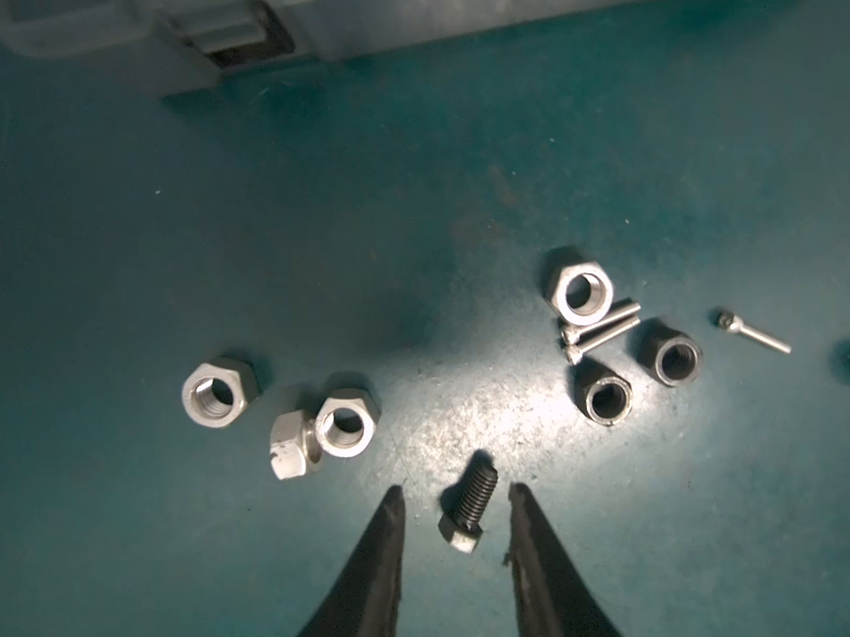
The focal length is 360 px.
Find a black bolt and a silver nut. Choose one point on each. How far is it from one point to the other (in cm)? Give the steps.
Black bolt: pixel (481, 480), depth ~ 15.6 cm
Silver nut: pixel (219, 390), depth ~ 15.3 cm
Gap across the image ~ 11.8 cm
Depth gap = 15.6 - 15.3 = 0.3 cm
Total distance = sqrt(gap across the image**2 + depth gap**2) = sqrt(11.8**2 + 0.3**2) = 11.8 cm
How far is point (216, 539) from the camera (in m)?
0.164
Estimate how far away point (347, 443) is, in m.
0.151
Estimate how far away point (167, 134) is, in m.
0.141
